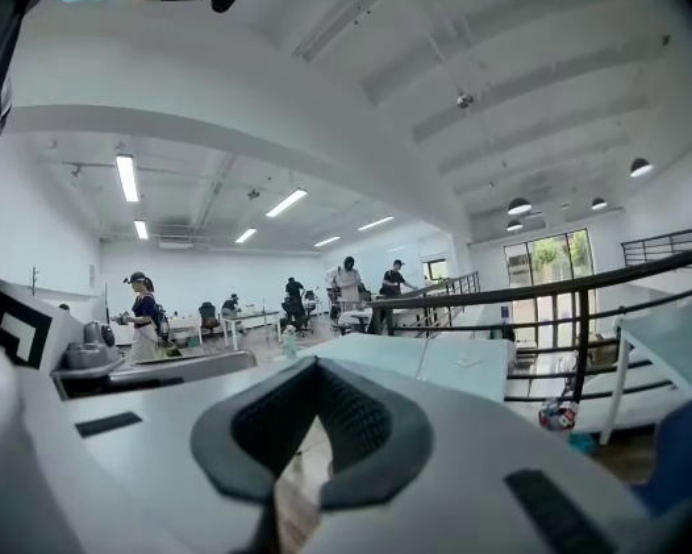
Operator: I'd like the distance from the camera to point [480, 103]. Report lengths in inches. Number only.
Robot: 90.5
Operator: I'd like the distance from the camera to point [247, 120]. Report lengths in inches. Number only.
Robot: 37.9
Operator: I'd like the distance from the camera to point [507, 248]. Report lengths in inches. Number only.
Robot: 216.2
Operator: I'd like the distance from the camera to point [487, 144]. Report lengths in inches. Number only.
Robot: 133.0
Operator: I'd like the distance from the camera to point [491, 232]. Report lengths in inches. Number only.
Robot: 228.1
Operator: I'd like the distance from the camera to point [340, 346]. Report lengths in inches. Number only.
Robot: 59.4
